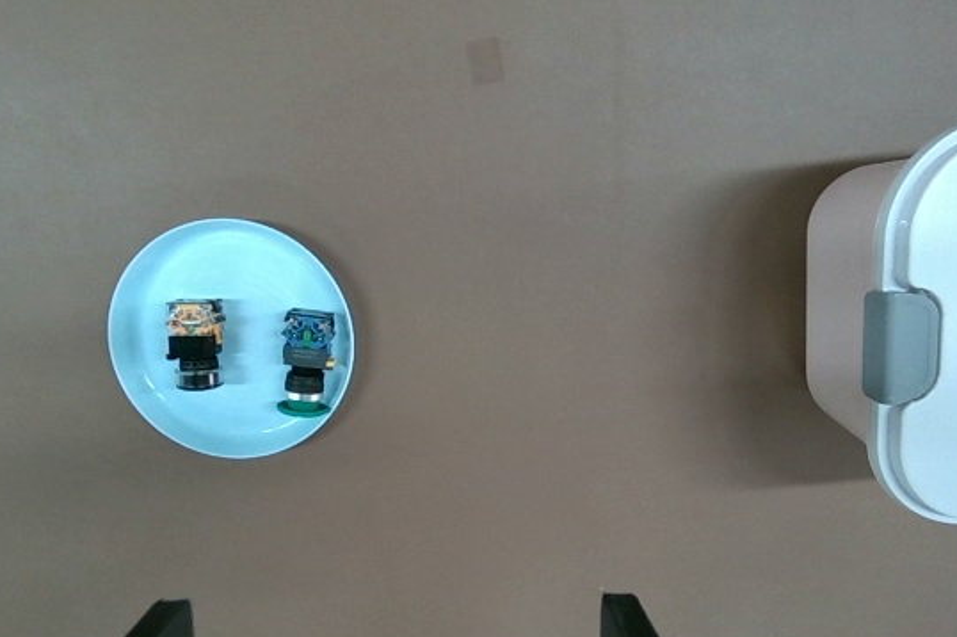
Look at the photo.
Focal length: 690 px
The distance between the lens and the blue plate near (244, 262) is 51.8 centimeters.
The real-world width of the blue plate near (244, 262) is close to 18.3 centimeters.
